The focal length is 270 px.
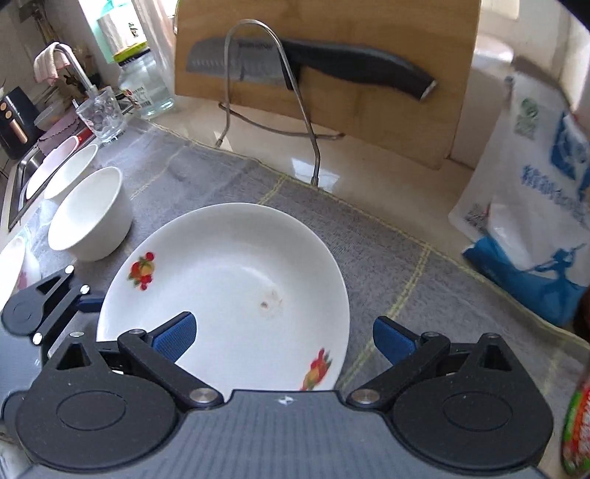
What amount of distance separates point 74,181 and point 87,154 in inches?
3.52

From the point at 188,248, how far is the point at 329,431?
196 millimetres

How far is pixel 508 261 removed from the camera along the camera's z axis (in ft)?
0.470

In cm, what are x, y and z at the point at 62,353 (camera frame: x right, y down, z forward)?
(-7.1, 3.2, 6.2)

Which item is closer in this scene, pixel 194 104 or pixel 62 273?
pixel 62 273

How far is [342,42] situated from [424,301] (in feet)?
0.653

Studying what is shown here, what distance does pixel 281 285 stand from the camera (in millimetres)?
192

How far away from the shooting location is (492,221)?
0.518ft

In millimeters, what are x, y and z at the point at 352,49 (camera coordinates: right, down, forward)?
(46, -138, 144)

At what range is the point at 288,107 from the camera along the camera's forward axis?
0.222m

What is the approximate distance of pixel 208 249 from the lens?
216 millimetres

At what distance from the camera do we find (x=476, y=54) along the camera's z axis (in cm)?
13.3

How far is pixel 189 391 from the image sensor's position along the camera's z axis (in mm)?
57

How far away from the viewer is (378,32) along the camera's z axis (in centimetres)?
13.9

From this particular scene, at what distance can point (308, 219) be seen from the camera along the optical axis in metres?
0.227

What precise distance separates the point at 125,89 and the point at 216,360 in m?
0.488

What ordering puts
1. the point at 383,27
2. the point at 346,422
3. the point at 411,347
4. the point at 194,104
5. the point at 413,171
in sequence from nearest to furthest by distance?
the point at 346,422
the point at 411,347
the point at 383,27
the point at 413,171
the point at 194,104

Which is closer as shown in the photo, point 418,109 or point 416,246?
point 418,109

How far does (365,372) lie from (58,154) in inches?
35.08

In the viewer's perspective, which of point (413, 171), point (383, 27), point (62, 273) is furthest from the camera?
point (413, 171)

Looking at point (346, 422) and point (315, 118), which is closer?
point (346, 422)

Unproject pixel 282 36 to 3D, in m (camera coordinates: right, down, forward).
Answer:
(-0.001, -0.184, 0.179)

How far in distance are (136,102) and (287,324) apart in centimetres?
48.6
